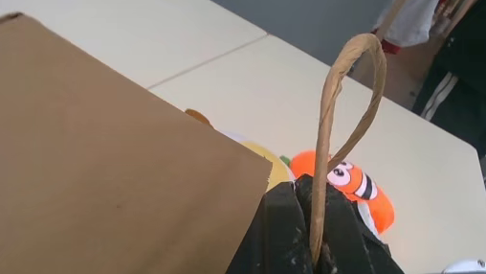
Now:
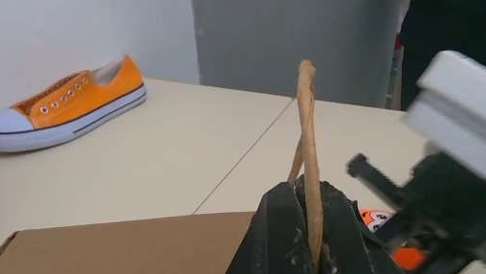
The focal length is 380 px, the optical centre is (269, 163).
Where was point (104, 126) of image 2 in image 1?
out of view
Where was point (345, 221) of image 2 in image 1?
on the gripper
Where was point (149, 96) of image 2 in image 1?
out of view
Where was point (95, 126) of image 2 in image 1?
out of view
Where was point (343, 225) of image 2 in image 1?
on the gripper
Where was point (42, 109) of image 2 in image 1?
out of view
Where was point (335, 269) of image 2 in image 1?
on the gripper
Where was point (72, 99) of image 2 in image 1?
out of view
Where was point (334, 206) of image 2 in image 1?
on the gripper
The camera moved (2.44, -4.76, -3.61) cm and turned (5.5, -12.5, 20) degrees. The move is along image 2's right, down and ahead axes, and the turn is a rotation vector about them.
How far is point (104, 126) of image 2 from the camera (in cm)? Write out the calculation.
Same point in image 1: out of view, so can't triangulate
Depth ≈ 56.6 cm
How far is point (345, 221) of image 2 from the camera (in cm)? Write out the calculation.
Same point in image 1: it moves with the camera, so can't triangulate
Depth ≈ 7.0 cm
